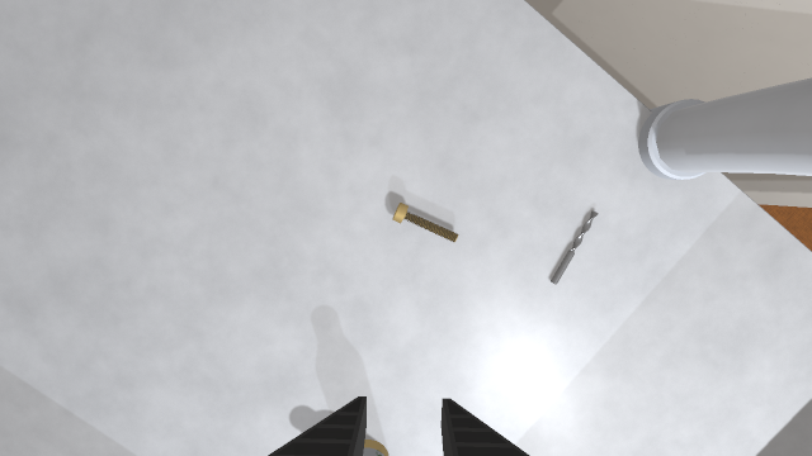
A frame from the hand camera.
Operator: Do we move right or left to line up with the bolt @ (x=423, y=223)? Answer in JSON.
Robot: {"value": "right"}
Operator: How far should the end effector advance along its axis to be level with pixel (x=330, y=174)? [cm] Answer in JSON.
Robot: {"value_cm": 31.9}
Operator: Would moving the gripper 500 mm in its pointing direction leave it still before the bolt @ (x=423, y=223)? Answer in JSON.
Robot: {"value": false}
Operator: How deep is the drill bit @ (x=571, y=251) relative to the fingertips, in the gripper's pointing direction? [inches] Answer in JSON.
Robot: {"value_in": 12.1}
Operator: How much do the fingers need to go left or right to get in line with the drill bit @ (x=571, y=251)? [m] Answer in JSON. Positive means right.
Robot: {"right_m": 0.197}
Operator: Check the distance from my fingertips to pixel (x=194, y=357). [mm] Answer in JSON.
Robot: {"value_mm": 429}
